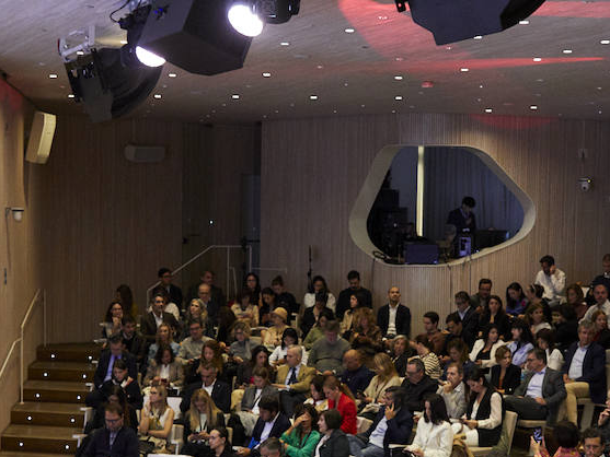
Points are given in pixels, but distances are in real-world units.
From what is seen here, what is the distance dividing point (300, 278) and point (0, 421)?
563cm

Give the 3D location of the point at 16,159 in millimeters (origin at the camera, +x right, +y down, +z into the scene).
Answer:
(-3051, -723, 12719)

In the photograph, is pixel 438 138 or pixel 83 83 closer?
pixel 83 83

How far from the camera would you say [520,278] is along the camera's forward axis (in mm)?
14770

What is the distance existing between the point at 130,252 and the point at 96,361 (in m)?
2.85

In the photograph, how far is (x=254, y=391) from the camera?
33.1ft

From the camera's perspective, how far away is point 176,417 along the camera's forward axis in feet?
33.7

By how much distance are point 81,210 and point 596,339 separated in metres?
8.64

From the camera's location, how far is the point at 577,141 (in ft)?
49.8

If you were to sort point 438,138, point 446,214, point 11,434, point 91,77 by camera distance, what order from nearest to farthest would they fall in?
1. point 91,77
2. point 11,434
3. point 438,138
4. point 446,214

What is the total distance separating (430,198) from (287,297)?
554cm

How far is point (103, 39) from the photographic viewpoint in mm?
8528

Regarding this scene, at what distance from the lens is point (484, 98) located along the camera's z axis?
13.0 metres

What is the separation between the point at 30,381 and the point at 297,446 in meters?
5.37

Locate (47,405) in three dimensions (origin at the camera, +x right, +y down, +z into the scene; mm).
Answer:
(-2759, 1907, 12596)

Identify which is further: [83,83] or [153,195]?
[153,195]

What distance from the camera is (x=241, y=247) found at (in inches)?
706

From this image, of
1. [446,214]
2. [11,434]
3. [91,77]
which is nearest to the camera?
[91,77]

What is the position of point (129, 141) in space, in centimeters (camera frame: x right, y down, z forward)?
(-244, -120, 1667)

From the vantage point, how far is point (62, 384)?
43.5ft

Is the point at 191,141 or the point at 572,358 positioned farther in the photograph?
the point at 191,141

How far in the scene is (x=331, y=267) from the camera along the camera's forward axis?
15.7m

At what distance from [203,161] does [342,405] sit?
8916 millimetres
